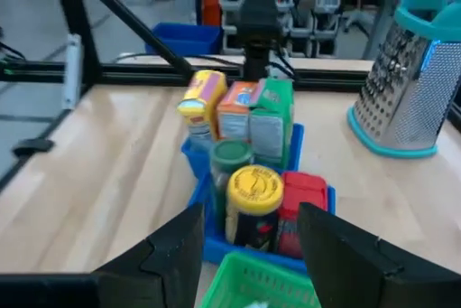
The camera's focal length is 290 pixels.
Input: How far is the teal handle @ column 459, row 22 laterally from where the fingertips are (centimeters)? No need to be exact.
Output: 28 right
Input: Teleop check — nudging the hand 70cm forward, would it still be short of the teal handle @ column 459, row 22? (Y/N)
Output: N.
